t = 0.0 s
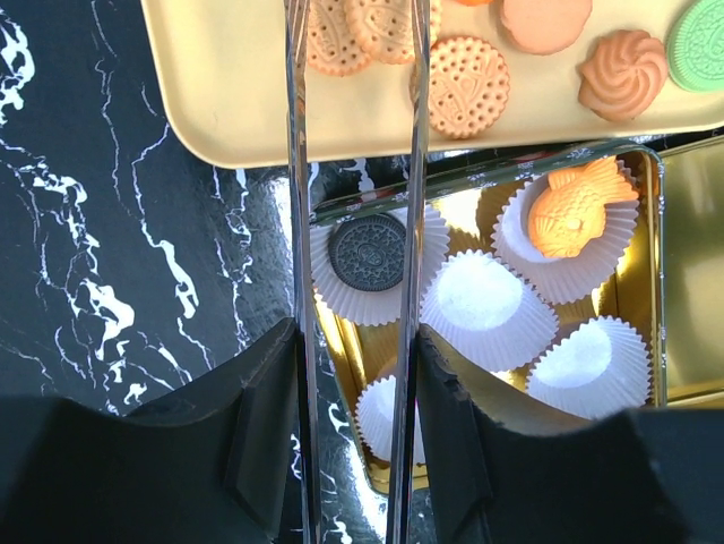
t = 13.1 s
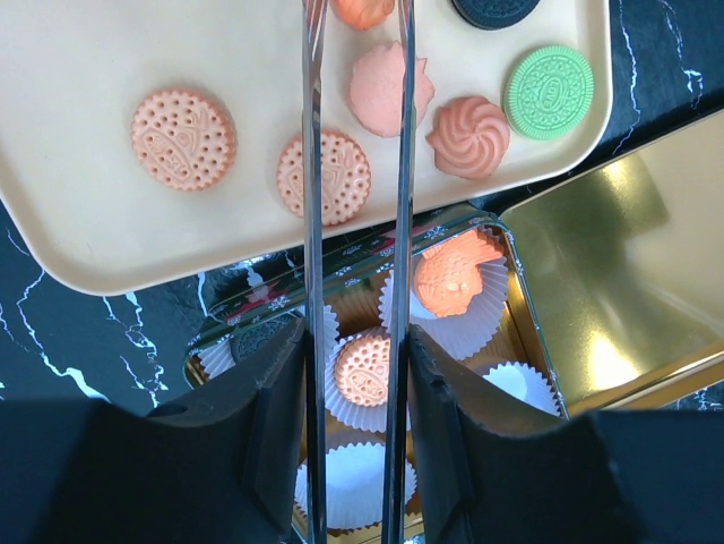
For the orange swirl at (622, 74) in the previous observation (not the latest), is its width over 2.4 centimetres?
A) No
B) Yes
B)
